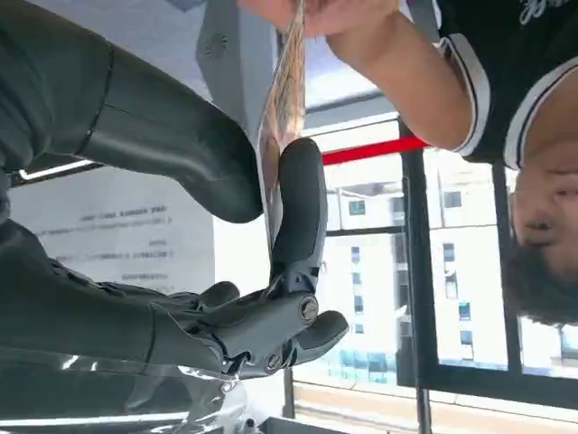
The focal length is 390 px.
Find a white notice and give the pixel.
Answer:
(134, 245)

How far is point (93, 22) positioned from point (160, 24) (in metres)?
0.353

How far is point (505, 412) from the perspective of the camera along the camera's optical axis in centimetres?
343.7

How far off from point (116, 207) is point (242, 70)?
9.862ft

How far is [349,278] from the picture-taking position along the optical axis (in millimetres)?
3960

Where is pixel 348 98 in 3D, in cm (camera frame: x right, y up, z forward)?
(53.9, 109.0, 360.6)

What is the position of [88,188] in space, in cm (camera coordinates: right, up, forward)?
(-209.9, 29.6, 401.7)

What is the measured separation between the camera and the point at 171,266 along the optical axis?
3.563 m

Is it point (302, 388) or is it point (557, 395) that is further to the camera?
point (302, 388)

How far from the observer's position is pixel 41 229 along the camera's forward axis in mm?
4265

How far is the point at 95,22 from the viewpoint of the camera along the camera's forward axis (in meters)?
2.097

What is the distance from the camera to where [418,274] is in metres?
3.412

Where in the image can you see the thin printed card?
(280, 108)

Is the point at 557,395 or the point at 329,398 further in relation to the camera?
the point at 329,398

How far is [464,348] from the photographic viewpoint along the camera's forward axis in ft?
11.048

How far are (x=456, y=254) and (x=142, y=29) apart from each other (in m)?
2.961

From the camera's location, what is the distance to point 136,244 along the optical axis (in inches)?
146.97

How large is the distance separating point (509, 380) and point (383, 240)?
1.538 meters
